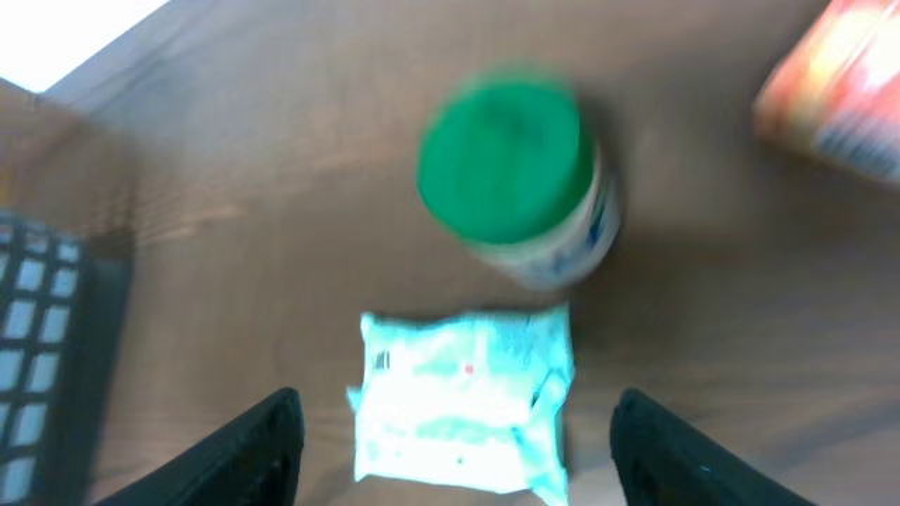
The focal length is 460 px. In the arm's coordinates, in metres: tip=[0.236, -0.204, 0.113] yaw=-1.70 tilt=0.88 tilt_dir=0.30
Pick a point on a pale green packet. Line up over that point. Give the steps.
Pale green packet: pixel (457, 399)
Going straight down, the gripper lands at: (581, 409)
Offset right in the picture ≈ -0.053 m
Offset up in the picture ≈ 0.004 m
Picture right, in the arm's axes = (cos(yaw), sin(yaw)) = (cos(-1.70), sin(-1.70)) = (-0.129, -0.992)
Picture up, in the arm's axes = (-sin(yaw), cos(yaw)) = (0.992, -0.129)
Move = offset right · picture right + offset up · picture up = -0.053 · (-0.129, -0.992) + 0.004 · (0.992, -0.129) = (0.011, 0.052) m
New position = tip + move = (0.236, -0.204) + (0.011, 0.052) = (0.247, -0.152) m
Length of the move = √(0.011² + 0.052²) = 0.053 m
Lined up already (within 0.02 m)? 0.053 ≥ 0.02, so no
